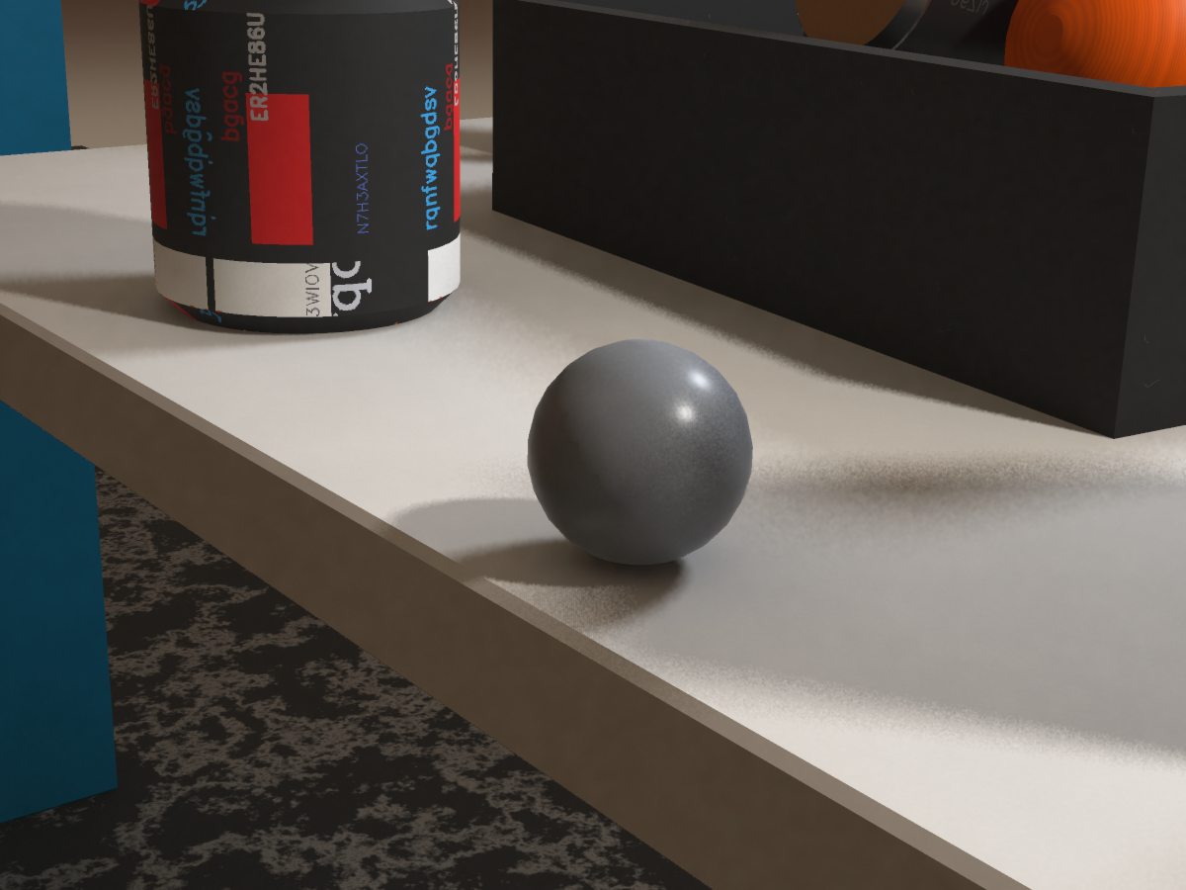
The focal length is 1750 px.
- Of the surface at (288, 795) and the ball located at (639, 452), which is a longer way from the camera?
- The surface at (288, 795)
- Tell me if the surface at (821, 871) is beyond 0.1 m from the camera.
- Yes
- Depth-wise, which is further back, the surface at (152, 522) or the surface at (515, 771)?
- The surface at (152, 522)
- Need the farther of the surface at (309, 176) and the surface at (202, 694) from the camera.
- The surface at (202, 694)
- The surface at (446, 217) is less than 1.1 m from camera, true?
- Yes
